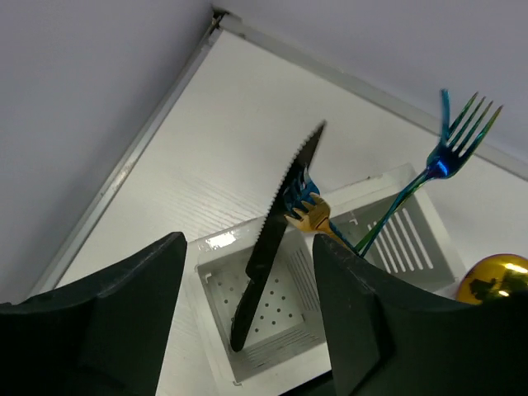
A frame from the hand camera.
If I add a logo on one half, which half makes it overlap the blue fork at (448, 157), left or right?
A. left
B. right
B
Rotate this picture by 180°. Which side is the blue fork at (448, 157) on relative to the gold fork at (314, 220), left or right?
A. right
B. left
B
